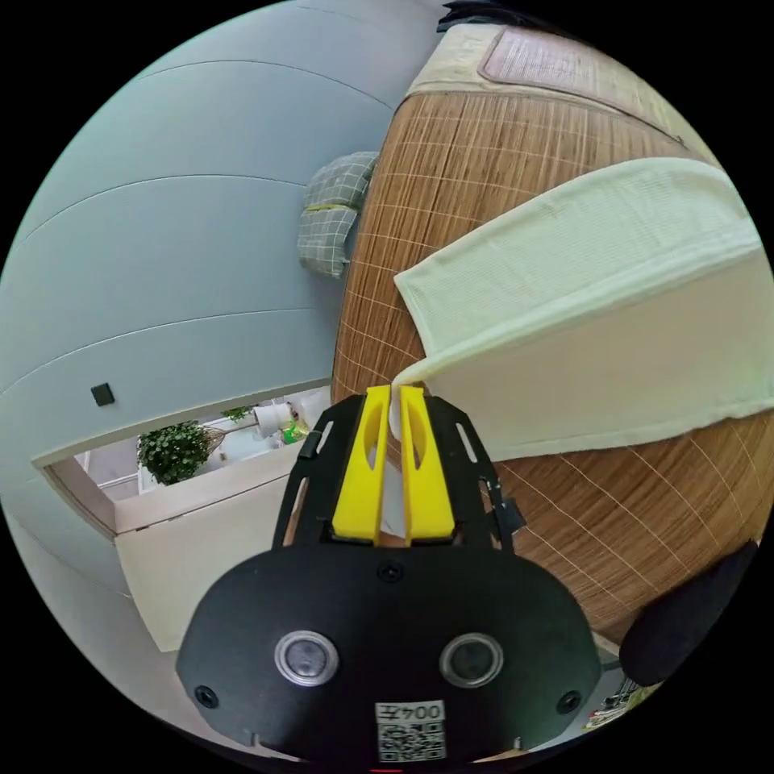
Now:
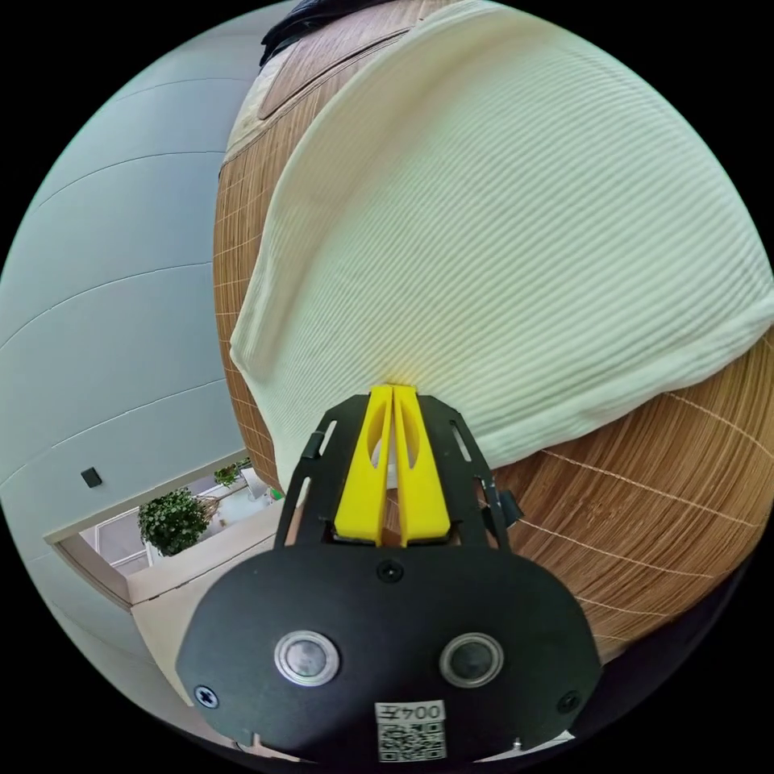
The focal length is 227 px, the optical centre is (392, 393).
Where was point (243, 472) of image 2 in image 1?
[257, 409]
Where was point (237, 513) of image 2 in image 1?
[239, 450]
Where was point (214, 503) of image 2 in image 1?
[219, 436]
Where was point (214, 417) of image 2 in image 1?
[262, 347]
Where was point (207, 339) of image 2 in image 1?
[278, 263]
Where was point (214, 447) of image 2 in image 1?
[252, 379]
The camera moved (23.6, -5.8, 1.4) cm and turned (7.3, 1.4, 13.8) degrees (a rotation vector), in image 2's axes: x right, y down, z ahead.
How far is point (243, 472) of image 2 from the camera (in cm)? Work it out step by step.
Same point in image 1: (257, 409)
Lens distortion: too large to triangulate
Depth ≈ 214.9 cm
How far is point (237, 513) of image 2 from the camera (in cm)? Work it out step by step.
Same point in image 1: (239, 450)
Lens distortion: too large to triangulate
Depth ≈ 221.4 cm
